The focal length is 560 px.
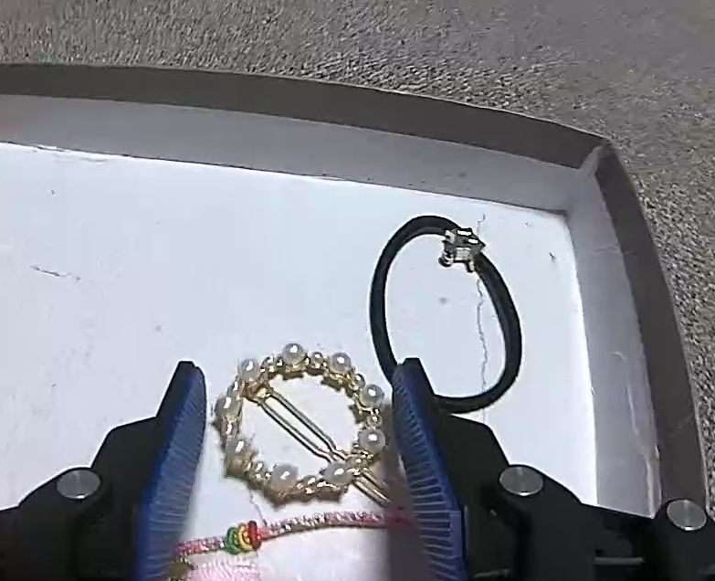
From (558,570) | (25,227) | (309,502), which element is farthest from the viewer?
(25,227)

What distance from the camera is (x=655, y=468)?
0.114m

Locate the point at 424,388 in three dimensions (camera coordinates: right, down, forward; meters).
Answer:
(0.014, 0.020, 0.115)

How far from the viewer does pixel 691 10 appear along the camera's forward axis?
360mm

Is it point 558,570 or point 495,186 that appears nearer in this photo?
point 558,570

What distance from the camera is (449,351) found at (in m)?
0.150

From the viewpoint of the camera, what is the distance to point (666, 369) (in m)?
0.121

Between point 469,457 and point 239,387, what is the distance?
0.067 m

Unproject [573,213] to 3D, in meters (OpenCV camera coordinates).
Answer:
(0.073, -0.025, 0.178)

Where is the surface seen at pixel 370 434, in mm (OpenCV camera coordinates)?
(4, 35, 134)

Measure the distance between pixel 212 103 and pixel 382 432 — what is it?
0.366 feet

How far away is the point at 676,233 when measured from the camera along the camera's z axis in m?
0.197

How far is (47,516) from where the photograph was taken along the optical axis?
65 millimetres

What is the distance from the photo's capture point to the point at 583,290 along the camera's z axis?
166 mm

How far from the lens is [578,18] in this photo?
30.4 centimetres

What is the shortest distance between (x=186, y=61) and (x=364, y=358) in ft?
0.522

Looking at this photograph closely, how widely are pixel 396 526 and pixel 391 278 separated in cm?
7.0

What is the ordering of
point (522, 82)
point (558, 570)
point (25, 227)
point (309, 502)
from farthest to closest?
point (522, 82) → point (25, 227) → point (309, 502) → point (558, 570)

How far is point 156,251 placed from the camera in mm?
160

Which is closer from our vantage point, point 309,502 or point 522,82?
point 309,502

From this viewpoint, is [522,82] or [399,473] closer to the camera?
[399,473]

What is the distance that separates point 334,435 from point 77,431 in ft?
0.212

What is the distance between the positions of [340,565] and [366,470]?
0.078 ft
